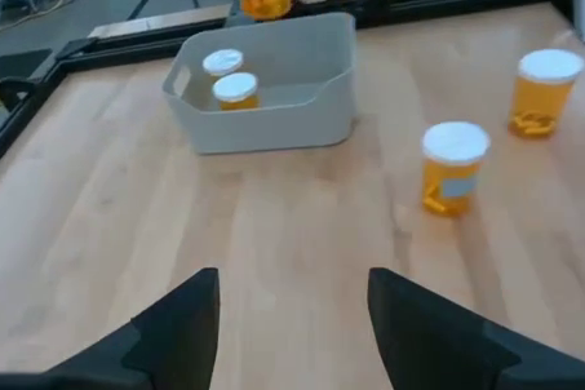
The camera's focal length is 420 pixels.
Input: To close the horizontal gap between the close white cap at x=552, y=65 and the gripper by moving only the gripper, should it be shifted right or left?
1. right 2. left
Output: 1.
Input: Coming at the small bottle at x=235, y=87 from the side opposite the close white cap at x=552, y=65: is that the left or right in the camera image?
1. left 2. right
Output: 1.
